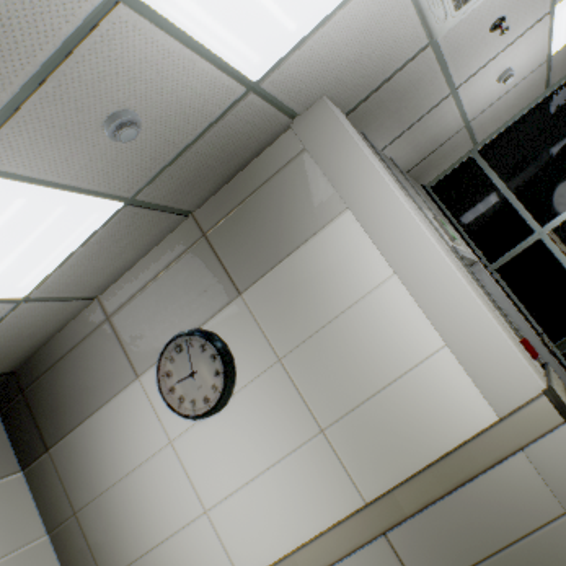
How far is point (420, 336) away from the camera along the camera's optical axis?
2982 millimetres

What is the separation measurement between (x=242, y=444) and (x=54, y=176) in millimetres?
1969

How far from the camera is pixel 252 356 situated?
3471mm

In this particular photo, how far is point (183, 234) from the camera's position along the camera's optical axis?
3718 millimetres

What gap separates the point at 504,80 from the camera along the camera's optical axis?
4.45m

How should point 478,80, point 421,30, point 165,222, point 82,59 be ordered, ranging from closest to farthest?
point 82,59 → point 421,30 → point 165,222 → point 478,80

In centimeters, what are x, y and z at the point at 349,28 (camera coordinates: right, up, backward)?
(38, 142, -275)

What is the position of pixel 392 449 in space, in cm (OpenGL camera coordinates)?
(64, -94, -306)

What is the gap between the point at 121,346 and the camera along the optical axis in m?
3.94

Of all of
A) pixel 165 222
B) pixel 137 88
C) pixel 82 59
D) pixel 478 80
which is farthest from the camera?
pixel 478 80

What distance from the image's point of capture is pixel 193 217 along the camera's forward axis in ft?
12.1

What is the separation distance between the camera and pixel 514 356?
8.97ft

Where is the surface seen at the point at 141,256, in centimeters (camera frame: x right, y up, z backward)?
(-99, 21, -384)

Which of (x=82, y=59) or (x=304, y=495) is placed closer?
(x=82, y=59)

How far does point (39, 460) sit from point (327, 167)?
122 inches

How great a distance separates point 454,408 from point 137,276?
92.2 inches

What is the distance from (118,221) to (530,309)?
4.54 meters

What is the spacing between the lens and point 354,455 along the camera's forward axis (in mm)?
3161

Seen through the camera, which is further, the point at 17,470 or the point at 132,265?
the point at 17,470

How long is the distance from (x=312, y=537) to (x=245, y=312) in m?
1.40

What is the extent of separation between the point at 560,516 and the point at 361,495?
1.06 meters

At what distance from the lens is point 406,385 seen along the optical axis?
3.02m

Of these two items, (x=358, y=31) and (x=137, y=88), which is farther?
(x=358, y=31)
